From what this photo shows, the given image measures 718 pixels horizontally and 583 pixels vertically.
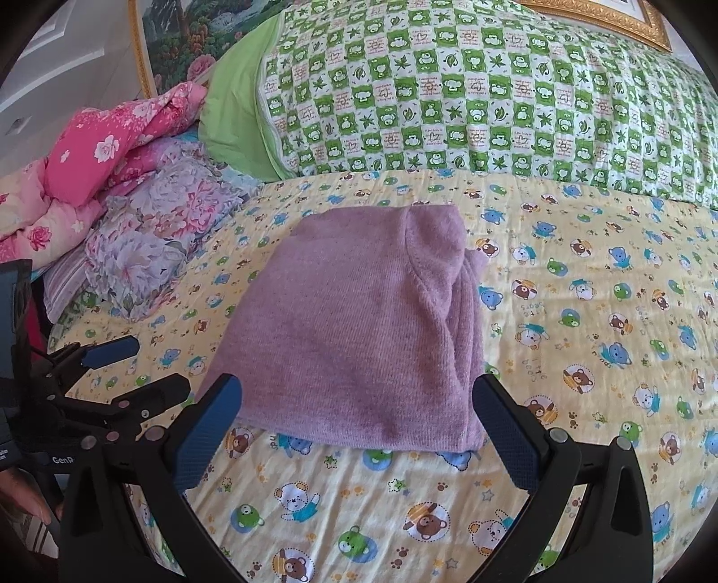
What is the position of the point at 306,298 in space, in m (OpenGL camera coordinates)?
(-0.041, -0.002, -0.229)

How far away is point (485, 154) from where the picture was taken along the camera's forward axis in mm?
393

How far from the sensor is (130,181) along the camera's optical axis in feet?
1.56

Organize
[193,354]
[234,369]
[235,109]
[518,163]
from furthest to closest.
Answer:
1. [235,109]
2. [518,163]
3. [193,354]
4. [234,369]

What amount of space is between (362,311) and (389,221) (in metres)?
0.14

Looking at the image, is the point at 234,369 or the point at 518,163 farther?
the point at 518,163

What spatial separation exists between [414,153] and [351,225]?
0.23m

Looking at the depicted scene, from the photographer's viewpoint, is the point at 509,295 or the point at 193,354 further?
the point at 193,354

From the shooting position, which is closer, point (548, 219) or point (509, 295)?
point (509, 295)

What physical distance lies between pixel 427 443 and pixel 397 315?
0.10 m

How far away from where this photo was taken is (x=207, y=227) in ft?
1.76

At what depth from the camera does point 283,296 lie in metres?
0.23

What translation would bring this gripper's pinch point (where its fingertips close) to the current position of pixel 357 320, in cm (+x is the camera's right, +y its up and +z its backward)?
(0.0, 1.8, -7.3)

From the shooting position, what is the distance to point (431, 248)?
0.837 feet

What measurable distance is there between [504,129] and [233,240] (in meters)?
0.53

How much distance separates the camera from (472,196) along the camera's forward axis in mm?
372

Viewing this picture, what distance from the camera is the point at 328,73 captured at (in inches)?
15.05

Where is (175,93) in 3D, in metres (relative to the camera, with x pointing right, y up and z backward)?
(-0.463, 0.520, -0.446)

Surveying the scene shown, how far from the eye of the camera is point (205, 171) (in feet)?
1.85

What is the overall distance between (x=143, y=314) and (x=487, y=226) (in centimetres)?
57.9

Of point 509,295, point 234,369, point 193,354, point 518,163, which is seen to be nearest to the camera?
point 234,369

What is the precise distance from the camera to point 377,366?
0.555 ft

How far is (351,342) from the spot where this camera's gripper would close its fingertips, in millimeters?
58

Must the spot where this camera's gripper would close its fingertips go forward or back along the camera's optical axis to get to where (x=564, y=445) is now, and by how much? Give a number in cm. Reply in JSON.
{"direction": "back", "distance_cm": 7.6}

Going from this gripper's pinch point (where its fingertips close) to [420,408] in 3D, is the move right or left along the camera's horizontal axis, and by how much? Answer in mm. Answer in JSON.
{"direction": "right", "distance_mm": 35}

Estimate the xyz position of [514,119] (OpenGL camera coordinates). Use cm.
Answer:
(25.9, 28.9, -32.6)

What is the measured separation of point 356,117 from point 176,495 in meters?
0.54
